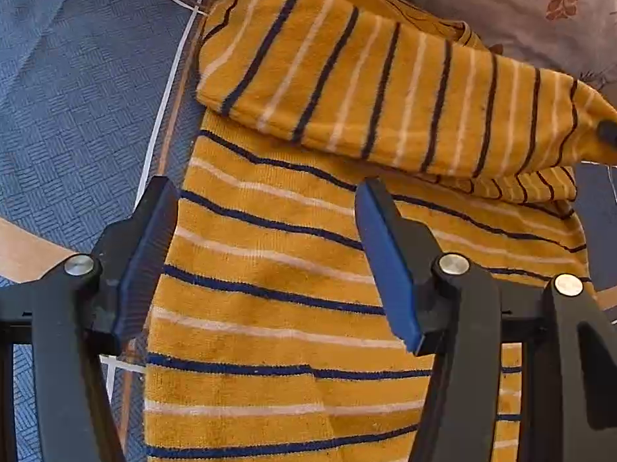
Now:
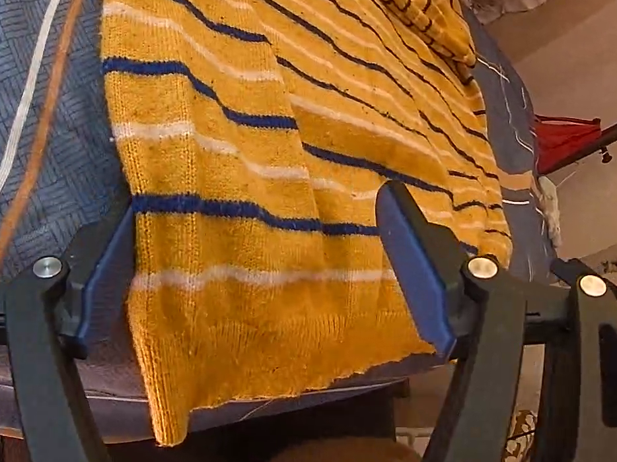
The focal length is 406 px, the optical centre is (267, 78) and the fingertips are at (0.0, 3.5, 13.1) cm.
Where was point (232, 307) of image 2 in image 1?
out of view
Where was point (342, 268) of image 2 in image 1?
out of view
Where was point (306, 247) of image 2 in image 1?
out of view
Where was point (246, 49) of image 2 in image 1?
[289, 384]
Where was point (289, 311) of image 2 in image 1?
out of view
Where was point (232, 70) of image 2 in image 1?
[276, 408]
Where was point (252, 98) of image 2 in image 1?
[294, 429]
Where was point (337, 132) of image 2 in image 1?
[385, 421]
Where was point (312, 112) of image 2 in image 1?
[358, 415]
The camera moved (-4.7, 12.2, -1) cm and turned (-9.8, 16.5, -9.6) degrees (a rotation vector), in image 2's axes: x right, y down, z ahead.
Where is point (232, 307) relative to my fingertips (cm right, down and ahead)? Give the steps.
Match in image 1: out of view, so can't triangulate
Depth by eye: about 11.1 cm
Right of the camera: about -1.1 cm
Down from the camera: about 7.1 cm
Offset = (right, down, depth) - fingertips = (-1.1, 7.1, 11.1) - (0.0, 3.5, 13.1) = (-1.1, 3.6, -2.0) cm
If I closed now, would that point be between the fingertips? no
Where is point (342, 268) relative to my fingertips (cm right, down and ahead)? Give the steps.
Match in image 1: out of view, so can't triangulate
Depth by eye: about 14.6 cm
Right of the camera: about 3.0 cm
Down from the camera: about 7.5 cm
Offset = (right, down, depth) - fingertips = (3.0, 7.5, 14.6) - (0.0, 3.5, 13.1) = (3.0, 4.0, 1.5) cm
If I closed now, would that point be between the fingertips? no
